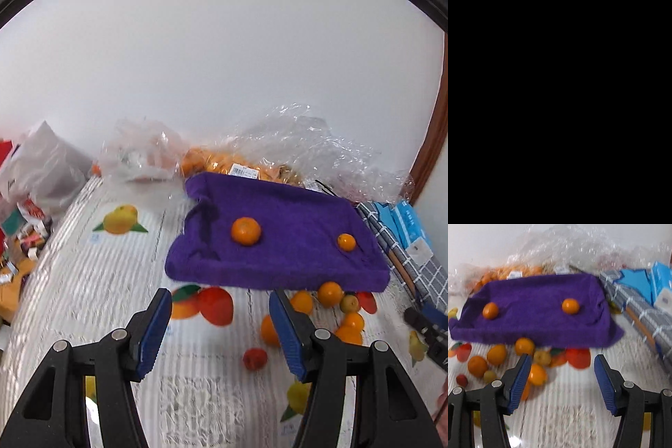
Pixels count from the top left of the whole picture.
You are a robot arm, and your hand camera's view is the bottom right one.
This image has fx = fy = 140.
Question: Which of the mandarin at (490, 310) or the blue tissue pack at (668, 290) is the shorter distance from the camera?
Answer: The blue tissue pack sits closer.

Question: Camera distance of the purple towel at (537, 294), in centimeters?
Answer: The depth is 36.6 cm.

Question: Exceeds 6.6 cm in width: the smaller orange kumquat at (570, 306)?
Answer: No.

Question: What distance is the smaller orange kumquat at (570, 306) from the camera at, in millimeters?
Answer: Maybe 283 mm.

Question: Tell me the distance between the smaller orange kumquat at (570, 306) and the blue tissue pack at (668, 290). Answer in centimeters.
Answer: It's about 21.4 cm.

